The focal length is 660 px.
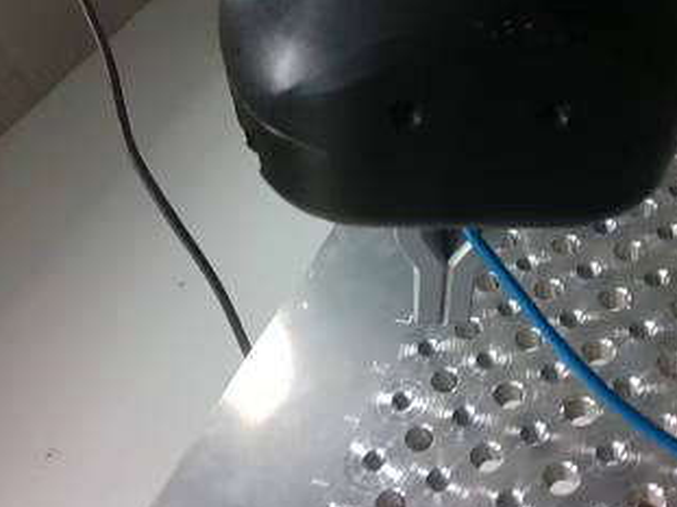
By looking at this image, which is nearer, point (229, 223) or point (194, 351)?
point (194, 351)

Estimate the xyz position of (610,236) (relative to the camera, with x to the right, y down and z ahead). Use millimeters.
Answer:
(89, -6, 210)

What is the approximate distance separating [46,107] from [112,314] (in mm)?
1195

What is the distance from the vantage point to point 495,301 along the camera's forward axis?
0.208 m

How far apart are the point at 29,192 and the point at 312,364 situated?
188.0 cm

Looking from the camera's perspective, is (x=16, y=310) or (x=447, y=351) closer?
(x=447, y=351)

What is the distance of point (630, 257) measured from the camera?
201 millimetres

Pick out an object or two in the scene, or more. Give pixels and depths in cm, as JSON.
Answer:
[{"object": "tabletop", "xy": [623, 355], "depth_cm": 17.8}]

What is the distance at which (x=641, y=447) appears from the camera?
6.27 inches

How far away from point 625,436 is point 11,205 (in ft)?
6.427

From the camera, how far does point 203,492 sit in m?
0.197

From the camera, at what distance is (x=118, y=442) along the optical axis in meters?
1.133

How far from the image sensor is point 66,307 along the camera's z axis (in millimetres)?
1459

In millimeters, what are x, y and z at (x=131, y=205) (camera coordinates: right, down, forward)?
(-498, -115, 1661)

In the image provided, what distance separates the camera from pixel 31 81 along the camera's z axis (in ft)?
7.575

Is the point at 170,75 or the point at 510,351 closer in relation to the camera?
the point at 510,351

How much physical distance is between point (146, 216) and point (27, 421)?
540 mm

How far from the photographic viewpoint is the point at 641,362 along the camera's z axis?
17.5 centimetres
